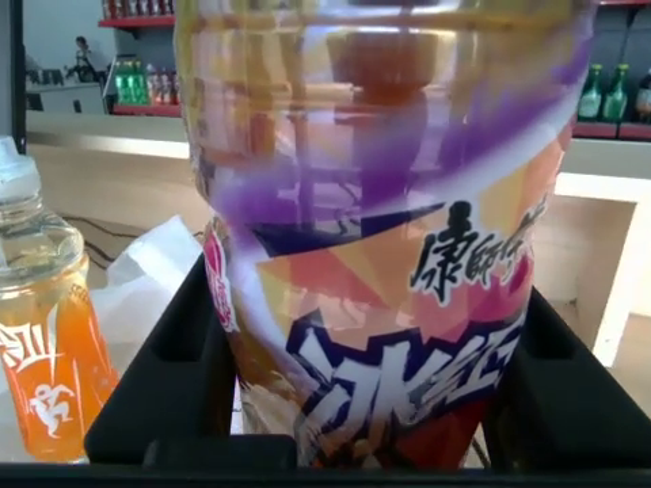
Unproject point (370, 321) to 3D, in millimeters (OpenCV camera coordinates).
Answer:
(7, 12, 67)

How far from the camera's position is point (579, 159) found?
391 millimetres

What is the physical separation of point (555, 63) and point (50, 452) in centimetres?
34.5

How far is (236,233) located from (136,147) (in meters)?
0.519

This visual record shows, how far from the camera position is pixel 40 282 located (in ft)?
0.777

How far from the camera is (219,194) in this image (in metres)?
0.067

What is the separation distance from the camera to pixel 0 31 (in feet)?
1.259

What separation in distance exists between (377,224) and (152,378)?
1.83 inches

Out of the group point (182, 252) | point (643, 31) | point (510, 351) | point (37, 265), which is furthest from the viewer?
point (643, 31)

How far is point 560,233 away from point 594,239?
0.046 m

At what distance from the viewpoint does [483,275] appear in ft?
0.222

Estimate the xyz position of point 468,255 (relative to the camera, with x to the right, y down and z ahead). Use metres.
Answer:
(0.021, 0.002, 0.065)

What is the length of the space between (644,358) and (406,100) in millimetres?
467

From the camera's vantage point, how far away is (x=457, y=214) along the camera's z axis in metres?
0.062

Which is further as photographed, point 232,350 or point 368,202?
point 232,350

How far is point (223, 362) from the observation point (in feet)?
0.276

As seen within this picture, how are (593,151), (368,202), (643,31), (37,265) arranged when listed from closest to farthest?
(368,202) < (37,265) < (593,151) < (643,31)

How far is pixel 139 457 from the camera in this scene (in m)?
0.062

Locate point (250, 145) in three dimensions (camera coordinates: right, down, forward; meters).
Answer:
(-0.010, -0.013, 0.060)

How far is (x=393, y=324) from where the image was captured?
0.068 metres

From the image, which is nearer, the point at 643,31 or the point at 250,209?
the point at 250,209

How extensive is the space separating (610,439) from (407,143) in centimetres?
5.3

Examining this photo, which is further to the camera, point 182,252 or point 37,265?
point 182,252
